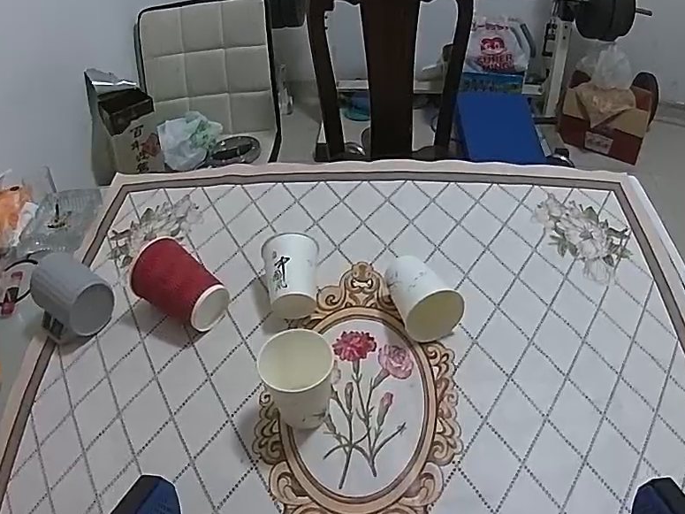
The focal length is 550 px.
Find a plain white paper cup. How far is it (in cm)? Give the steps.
Location: (430, 309)
Edges: (385, 273), (452, 329)
Span in pixels = sqrt((452 - 385)^2 + (329 - 273)^2) = 87 px
Physical span: about 10.1 cm
Depth = focal length * physical span / span in pixels = 550 * 10.1 / 87 = 63.9 cm
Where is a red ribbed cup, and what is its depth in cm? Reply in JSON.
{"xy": [165, 277], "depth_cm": 59.9}
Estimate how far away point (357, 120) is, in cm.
239.5
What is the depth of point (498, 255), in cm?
73.6
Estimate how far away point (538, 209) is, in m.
0.81
